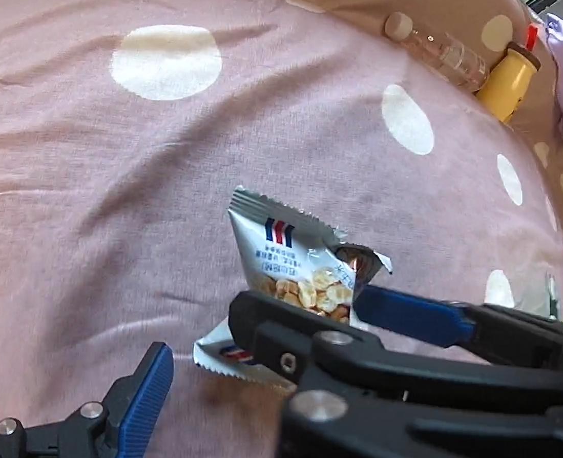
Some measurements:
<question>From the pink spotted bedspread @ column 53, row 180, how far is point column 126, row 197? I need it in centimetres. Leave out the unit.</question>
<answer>3.7</answer>
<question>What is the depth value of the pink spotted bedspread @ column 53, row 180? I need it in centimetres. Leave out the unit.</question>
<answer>11.1</answer>
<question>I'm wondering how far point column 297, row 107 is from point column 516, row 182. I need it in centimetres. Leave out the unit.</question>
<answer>33.1</answer>
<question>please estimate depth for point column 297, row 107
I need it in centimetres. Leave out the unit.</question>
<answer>18.6</answer>
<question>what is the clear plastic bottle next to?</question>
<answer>it's next to a yellow bottle on the spotted cloth.</answer>
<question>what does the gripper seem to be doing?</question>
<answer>picking up a snack packet</answer>
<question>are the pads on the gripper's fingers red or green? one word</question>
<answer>blue</answer>
